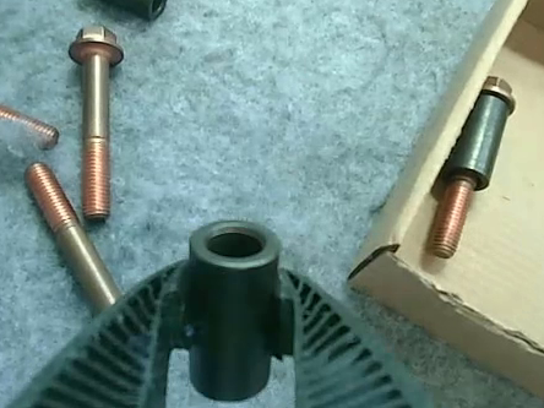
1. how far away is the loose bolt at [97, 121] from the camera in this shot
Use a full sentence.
From the look of it, the loose bolt at [97, 121] is 8.0 inches from the camera.
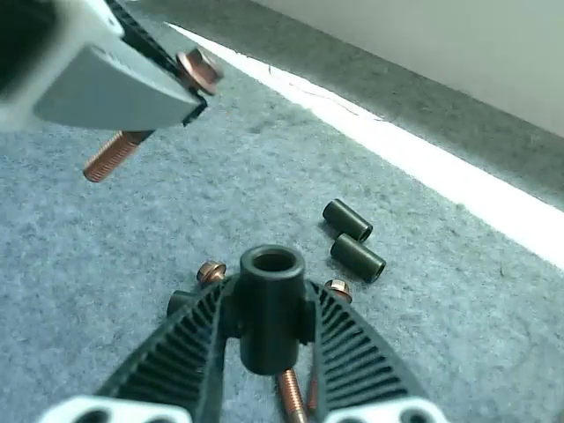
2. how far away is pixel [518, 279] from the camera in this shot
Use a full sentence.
From the look of it, pixel [518, 279] is 10.8 inches from the camera.
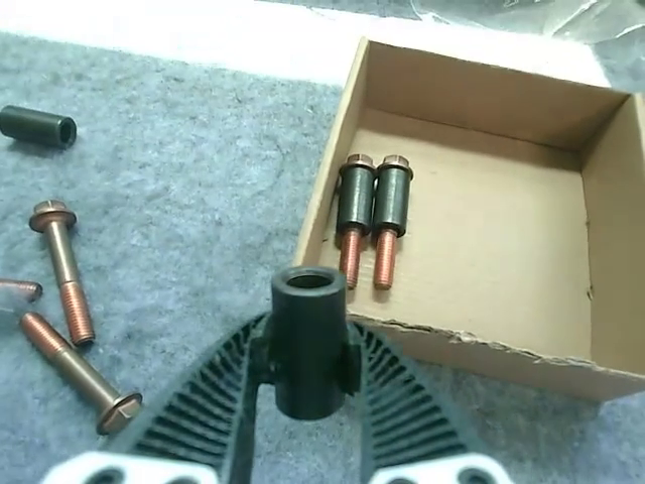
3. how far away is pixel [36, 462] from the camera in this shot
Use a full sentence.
From the look of it, pixel [36, 462] is 7.2 inches from the camera.
